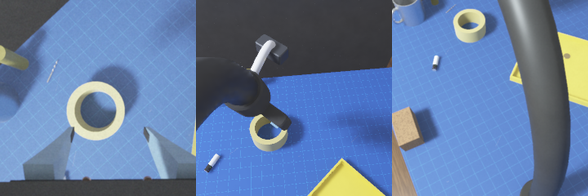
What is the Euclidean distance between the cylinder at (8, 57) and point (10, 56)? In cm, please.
0.6
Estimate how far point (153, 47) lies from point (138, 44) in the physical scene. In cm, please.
3.1
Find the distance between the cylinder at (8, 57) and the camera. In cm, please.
29.0
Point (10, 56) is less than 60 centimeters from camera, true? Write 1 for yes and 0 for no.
1
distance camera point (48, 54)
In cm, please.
34.9
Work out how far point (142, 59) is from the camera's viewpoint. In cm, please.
32.6
